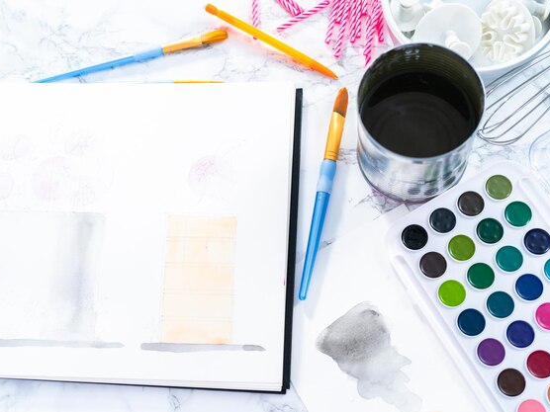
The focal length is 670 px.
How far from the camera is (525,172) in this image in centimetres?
70

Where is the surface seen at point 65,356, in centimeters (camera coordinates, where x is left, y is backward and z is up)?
(22, -69, -16)

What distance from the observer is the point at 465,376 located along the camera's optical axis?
0.67m

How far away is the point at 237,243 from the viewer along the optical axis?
2.29 ft

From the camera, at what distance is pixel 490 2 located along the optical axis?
70cm

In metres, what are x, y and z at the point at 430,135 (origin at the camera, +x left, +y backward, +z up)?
(-0.15, -0.63, 0.07)

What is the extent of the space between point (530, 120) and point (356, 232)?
9.0 inches

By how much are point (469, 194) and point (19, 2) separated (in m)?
0.57

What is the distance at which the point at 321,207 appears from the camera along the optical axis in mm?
703

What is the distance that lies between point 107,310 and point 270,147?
0.79 feet

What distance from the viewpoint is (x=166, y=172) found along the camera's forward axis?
2.36 feet

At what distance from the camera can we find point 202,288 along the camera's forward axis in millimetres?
697

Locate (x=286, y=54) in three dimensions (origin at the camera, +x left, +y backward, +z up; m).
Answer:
(-0.01, -0.76, 0.17)

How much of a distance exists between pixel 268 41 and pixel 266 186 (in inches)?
6.7

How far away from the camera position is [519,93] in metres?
0.73

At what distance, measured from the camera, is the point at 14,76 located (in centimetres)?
79

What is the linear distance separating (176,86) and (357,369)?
14.2 inches

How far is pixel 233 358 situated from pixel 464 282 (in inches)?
9.8
